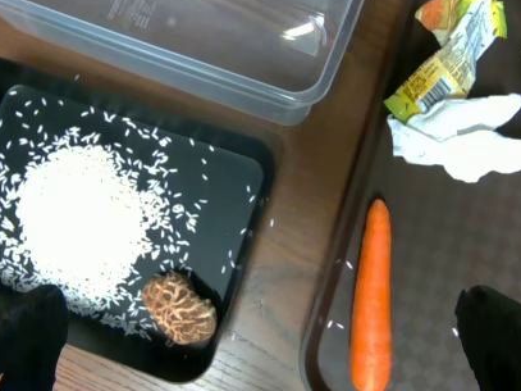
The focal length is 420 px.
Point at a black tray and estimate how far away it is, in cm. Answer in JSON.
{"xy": [178, 364], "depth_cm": 32.0}
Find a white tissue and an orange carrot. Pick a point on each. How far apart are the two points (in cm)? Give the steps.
White tissue: pixel (448, 139), depth ≈ 32.6 cm
Orange carrot: pixel (371, 296), depth ≈ 31.5 cm
Difference in the image plane ≈ 13.6 cm
Depth difference = 32.6 − 31.5 = 1.1 cm
Total distance = √(difference in the image plane² + depth difference²) = √(13.6² + 1.1²) = 13.6 cm
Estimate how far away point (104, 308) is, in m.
0.34
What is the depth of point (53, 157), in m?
0.36
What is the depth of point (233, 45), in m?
0.38
